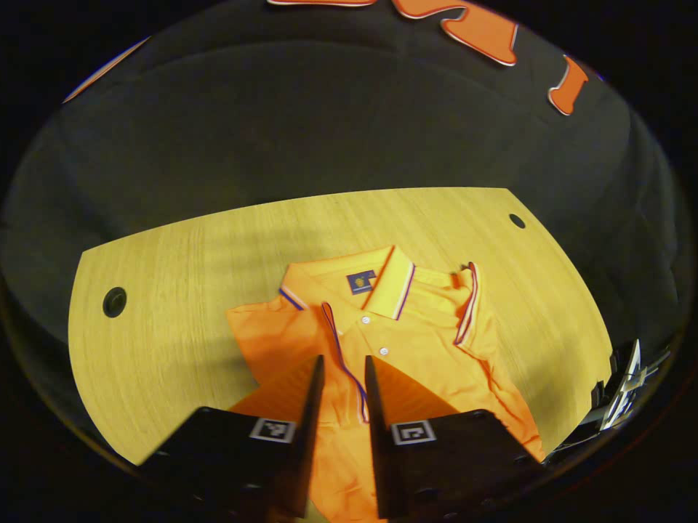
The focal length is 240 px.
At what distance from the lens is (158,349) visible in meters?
0.24

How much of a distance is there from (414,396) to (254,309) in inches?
10.36

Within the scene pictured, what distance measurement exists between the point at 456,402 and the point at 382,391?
24.2 centimetres

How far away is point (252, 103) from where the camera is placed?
226mm

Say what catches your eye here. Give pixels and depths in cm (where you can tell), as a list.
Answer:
- orange polo shirt [432,341]
- wooden table [171,341]: 25.4 cm

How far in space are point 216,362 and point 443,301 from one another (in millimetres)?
345

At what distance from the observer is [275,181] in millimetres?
372

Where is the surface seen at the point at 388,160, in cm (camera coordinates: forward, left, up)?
(40.4, -7.6, 22.1)

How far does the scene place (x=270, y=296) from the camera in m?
0.32

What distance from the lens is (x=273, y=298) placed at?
0.32 m

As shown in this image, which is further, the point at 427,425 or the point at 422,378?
the point at 422,378

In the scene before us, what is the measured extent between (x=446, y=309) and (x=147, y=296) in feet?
1.62

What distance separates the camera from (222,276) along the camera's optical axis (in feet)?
1.09

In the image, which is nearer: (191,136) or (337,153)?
(191,136)

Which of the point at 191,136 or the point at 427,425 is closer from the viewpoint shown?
the point at 427,425

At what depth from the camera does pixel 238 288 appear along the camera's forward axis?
1.070 ft

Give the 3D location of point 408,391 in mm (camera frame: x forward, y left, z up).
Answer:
(97, -30, -74)

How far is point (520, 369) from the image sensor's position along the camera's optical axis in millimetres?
275
